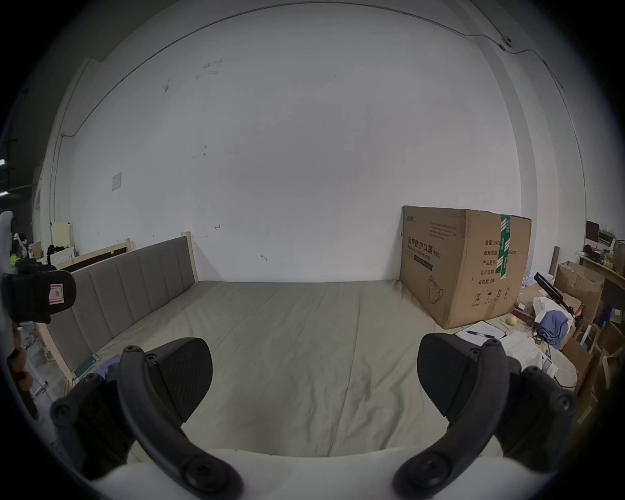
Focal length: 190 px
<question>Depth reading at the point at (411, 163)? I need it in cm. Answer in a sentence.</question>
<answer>Seen from the camera, the point at (411, 163) lies at a depth of 101.4 cm.</answer>
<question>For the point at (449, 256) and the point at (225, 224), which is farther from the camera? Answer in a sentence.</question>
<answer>Between the point at (449, 256) and the point at (225, 224), the object deeper in the scene is the point at (225, 224).</answer>
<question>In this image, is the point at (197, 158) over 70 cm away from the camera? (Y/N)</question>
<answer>Y</answer>
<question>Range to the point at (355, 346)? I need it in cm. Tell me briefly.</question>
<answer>The point at (355, 346) sits 59.3 cm from the camera.</answer>
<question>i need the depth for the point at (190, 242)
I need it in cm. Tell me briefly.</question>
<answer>The depth of the point at (190, 242) is 121.6 cm.</answer>
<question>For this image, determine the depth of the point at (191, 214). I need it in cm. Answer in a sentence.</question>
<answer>The point at (191, 214) has a depth from the camera of 118.5 cm.</answer>
